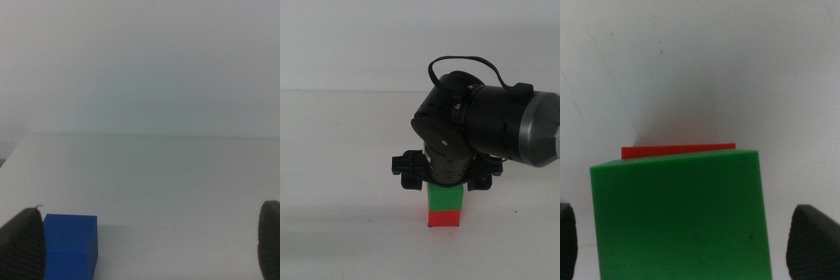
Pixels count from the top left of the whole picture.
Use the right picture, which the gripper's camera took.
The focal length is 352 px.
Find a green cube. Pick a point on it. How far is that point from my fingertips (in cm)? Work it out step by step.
Where the fingertips would meet: at (680, 233), depth ≈ 11.9 cm
Green cube: at (680, 214), depth ≈ 11.1 cm
Forward = object depth - fingertip depth = 11.1 - 11.9 = -0.8 cm
Right of the fingertips ≈ 0.0 cm
Down from the fingertips ≈ -0.8 cm
Total distance = √(forward² + right² + down²) = √((-0.8)² + 0.0² + (-0.8)²) = 1.1 cm
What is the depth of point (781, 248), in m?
0.202
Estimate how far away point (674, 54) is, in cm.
19.9
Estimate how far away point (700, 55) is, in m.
0.199
